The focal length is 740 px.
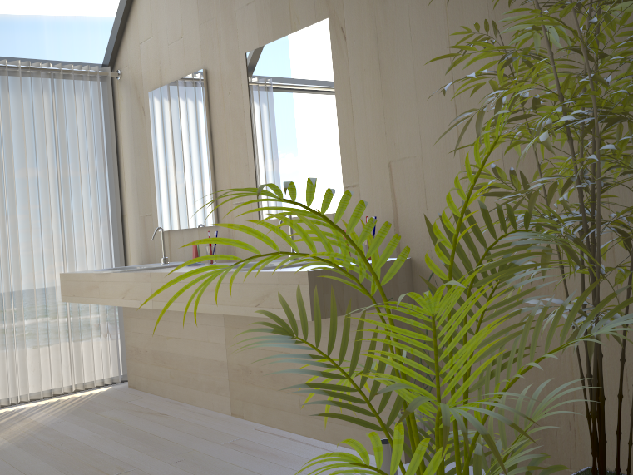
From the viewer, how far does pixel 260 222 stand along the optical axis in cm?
128

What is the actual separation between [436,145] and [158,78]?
2.25m

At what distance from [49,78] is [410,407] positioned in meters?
4.13

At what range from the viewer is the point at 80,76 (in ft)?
15.3

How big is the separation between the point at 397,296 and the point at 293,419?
89 centimetres

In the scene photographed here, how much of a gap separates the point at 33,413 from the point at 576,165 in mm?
3499

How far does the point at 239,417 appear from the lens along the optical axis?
3.75 m

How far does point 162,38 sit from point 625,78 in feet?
10.5

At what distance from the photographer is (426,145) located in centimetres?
285

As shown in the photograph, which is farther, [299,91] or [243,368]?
[243,368]

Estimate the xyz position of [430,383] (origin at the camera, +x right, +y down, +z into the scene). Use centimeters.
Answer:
(19, 24, 125)

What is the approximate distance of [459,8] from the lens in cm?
267

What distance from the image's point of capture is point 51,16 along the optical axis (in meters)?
14.1

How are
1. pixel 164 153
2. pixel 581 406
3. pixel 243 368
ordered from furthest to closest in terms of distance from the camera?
1. pixel 164 153
2. pixel 243 368
3. pixel 581 406

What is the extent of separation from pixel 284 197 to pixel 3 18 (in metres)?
12.5

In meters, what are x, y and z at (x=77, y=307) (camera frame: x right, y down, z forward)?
(-1.50, 0.44, 4.59)

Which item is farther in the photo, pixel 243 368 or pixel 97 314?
pixel 97 314

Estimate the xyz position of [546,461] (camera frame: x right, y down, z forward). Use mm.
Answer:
(769, 746, 2557)

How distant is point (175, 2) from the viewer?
13.8 feet

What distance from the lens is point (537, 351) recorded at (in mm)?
2547

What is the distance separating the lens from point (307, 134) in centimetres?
339

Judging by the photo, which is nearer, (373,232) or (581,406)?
(581,406)

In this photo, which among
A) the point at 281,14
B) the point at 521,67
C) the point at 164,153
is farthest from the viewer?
the point at 164,153
